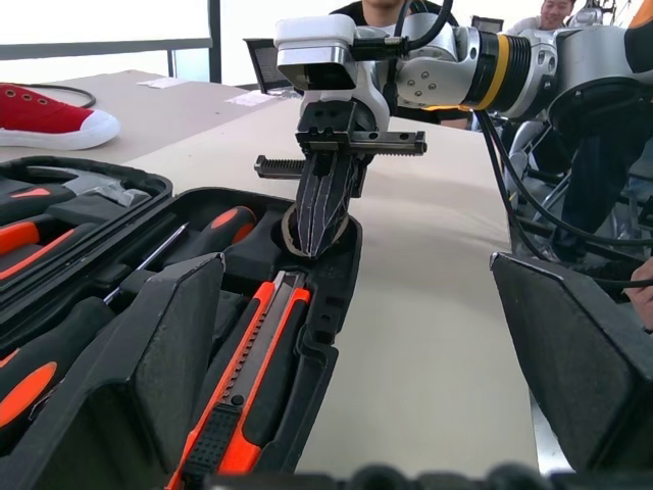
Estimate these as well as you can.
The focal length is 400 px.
Q: How far is the spot at pixel column 91, row 229 from the tape roll at pixel column 295, row 234?
A) 186 millimetres
B) 126 millimetres
C) 85 millimetres
A: B
Q: Which of these two is further from the camera: the spot at pixel column 436, row 350, the tape roll at pixel column 295, row 234?
A) the tape roll at pixel column 295, row 234
B) the spot at pixel column 436, row 350
A: A
Q: Which one is less deep in the scene, the spot at pixel column 453, row 256 or the spot at pixel column 91, row 229?
A) the spot at pixel column 91, row 229
B) the spot at pixel column 453, row 256
A: A
Q: What depth does the camera see the spot at pixel column 529, row 344 at?
A) 191 millimetres
B) 86 millimetres
C) 58 millimetres
D) 128 millimetres
A: B
Q: How far away does the spot at pixel column 403, row 164 sit from the point where this was shot?
A) 349 millimetres
B) 497 millimetres
A: B
Q: Camera distance of the spot at pixel column 632, row 37?
A) 646 millimetres
B) 1000 millimetres
C) 417 millimetres
D) 269 millimetres
A: D
Q: distance the spot at pixel column 403, row 164 and the spot at pixel column 529, row 344
A) 431 millimetres
B) 823 millimetres
A: A
Q: How far from the camera would you say the spot at pixel column 306, row 133 is?
A) 530 millimetres
B) 253 millimetres
A: B
